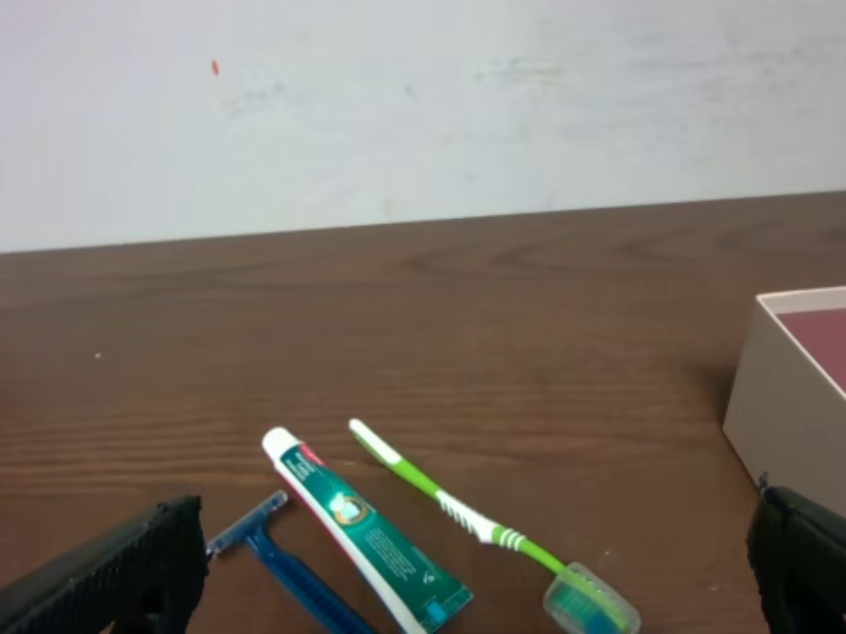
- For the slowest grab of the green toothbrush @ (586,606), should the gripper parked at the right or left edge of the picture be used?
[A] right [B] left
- [B]
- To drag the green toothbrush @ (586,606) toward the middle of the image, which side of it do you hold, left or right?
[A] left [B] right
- [A]
